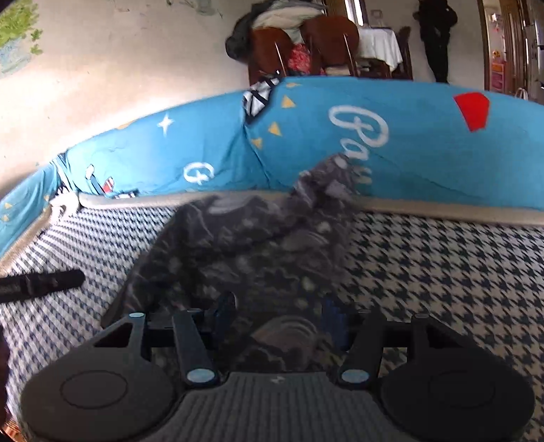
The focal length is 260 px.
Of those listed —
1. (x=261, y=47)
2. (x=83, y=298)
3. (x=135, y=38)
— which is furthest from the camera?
(x=261, y=47)

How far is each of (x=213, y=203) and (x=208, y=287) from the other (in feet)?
0.262

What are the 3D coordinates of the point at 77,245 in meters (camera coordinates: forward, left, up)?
(0.455, 0.422, -0.046)

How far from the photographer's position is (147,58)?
1.084 meters

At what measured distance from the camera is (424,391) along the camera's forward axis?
4.2 centimetres

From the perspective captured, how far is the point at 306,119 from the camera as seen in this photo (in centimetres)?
36.5

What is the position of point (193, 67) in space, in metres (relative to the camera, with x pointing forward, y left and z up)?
(1.340, 0.472, 0.923)

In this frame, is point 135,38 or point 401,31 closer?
point 135,38

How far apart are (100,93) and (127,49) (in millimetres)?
279

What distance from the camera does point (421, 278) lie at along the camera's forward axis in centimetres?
23.9

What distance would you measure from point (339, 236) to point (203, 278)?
146 millimetres

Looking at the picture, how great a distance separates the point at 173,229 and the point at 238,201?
0.072 meters

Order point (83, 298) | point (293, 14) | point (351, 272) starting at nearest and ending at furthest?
1. point (351, 272)
2. point (83, 298)
3. point (293, 14)

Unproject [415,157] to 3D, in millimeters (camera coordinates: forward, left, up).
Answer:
(320, -197, 90)

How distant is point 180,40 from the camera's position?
3.955ft

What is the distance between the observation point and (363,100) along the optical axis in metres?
0.326

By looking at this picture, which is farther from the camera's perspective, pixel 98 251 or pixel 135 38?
pixel 135 38

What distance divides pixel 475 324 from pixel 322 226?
0.191 metres

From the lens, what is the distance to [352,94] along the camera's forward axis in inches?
13.01

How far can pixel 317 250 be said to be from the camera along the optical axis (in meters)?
0.257

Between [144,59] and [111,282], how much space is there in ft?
4.141

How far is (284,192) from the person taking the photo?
0.413 m

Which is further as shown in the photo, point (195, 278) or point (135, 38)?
point (135, 38)
